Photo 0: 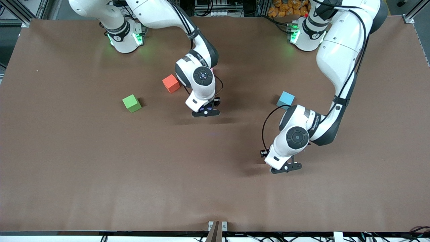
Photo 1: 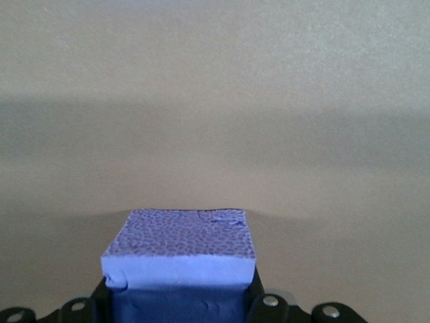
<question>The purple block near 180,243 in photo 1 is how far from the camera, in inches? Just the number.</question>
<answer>5.1</answer>
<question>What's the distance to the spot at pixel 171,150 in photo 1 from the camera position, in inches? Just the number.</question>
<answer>6.6</answer>
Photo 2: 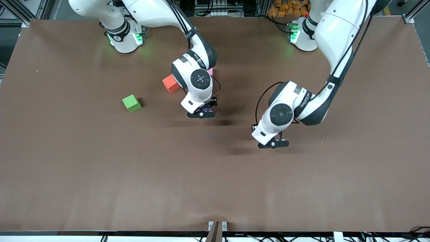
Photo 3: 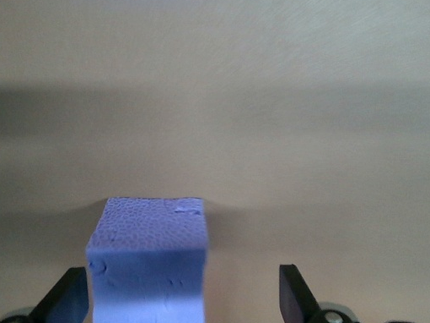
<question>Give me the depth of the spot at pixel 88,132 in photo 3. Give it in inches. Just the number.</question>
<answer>7.7</answer>
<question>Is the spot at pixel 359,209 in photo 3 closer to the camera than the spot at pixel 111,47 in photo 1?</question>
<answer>no</answer>
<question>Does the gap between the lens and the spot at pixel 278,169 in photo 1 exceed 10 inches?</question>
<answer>no</answer>
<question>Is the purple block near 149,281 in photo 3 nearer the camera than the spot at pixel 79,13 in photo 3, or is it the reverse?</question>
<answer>purple block near 149,281 in photo 3</answer>
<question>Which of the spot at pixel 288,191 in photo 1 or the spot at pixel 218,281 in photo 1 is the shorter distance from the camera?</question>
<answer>spot at pixel 218,281 in photo 1</answer>
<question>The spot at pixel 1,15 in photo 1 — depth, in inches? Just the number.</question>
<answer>5.8</answer>
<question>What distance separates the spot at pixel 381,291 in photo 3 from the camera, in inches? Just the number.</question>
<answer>10.2</answer>
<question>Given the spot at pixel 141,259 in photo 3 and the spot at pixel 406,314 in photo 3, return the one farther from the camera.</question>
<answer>spot at pixel 406,314 in photo 3</answer>
